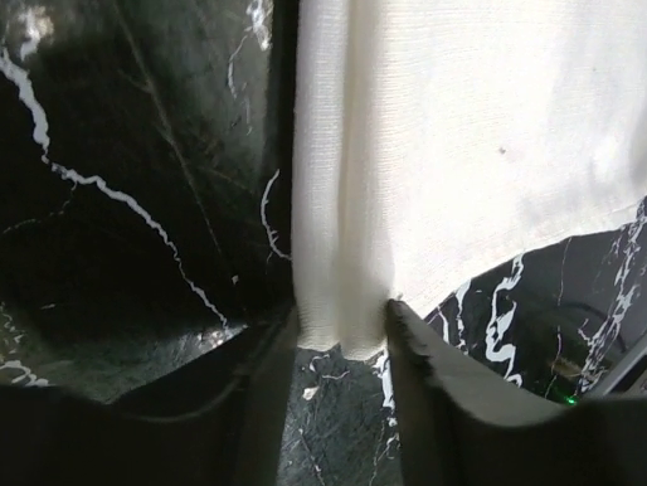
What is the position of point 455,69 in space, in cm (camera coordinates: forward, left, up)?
(14.4, -3.9, 5.2)

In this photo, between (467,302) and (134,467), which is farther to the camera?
(467,302)

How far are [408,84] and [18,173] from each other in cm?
9.5

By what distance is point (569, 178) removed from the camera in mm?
215

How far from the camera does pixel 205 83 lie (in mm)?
108

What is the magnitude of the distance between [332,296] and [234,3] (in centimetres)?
8.4

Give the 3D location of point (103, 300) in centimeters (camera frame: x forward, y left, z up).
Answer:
(11.6, 5.1, -1.3)

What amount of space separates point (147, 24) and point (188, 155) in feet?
0.092

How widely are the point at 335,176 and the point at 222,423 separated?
7.9 centimetres

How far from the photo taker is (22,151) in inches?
3.67

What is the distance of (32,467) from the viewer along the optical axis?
0.033 meters

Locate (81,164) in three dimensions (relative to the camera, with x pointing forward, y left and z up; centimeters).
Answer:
(10.0, 4.9, 1.6)

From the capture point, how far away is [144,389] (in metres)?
0.078

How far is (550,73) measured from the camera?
0.570ft

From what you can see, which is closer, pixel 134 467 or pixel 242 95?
pixel 134 467

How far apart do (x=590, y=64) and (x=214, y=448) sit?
197 mm

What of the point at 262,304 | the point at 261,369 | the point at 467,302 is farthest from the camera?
the point at 467,302

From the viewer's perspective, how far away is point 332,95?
122 mm

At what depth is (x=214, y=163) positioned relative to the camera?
11.7 centimetres

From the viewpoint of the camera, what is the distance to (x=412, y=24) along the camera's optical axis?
0.126m

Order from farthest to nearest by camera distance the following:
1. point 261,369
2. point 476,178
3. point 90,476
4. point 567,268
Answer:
point 567,268
point 476,178
point 261,369
point 90,476

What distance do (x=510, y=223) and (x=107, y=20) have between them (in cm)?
16.2

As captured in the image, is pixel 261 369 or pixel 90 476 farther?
pixel 261 369
